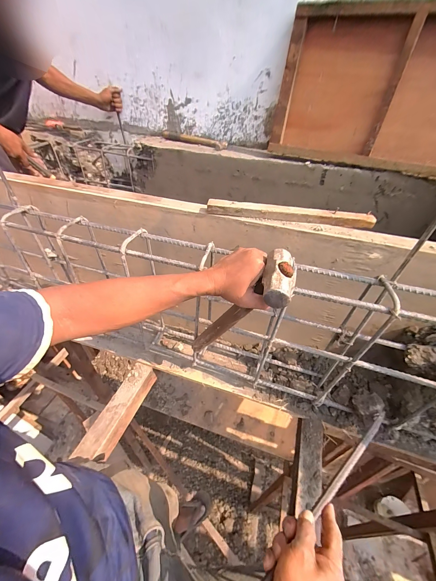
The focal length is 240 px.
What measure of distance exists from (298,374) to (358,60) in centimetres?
97.9

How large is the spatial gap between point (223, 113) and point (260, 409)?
168.4cm

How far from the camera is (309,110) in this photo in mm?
857

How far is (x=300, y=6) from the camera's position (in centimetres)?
67.5

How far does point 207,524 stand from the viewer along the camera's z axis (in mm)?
1253

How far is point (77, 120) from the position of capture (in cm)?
129.3

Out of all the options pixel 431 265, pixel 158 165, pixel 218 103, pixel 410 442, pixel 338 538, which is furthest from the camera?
pixel 158 165

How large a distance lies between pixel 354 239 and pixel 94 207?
2.008 feet

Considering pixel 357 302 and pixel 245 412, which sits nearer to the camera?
pixel 357 302

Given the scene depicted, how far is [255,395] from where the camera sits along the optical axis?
625 mm

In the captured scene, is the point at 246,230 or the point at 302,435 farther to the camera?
the point at 302,435

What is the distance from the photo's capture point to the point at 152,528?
0.372m

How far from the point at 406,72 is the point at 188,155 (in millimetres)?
751

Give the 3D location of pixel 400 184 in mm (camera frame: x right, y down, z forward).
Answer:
(638, -369, 824)

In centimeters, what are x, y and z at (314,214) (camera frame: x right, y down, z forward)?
(20.2, -16.0, 49.3)

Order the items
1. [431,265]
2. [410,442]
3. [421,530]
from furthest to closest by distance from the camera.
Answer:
[421,530] → [410,442] → [431,265]

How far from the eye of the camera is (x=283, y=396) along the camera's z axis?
0.620m

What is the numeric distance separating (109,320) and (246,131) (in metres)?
1.033

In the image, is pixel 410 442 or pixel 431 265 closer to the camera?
pixel 431 265

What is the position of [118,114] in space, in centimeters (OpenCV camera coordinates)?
(-49.4, -87.4, 117.2)

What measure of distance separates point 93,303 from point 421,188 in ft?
3.480

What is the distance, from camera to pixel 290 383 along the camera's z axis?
615 millimetres

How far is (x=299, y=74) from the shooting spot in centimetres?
79.3
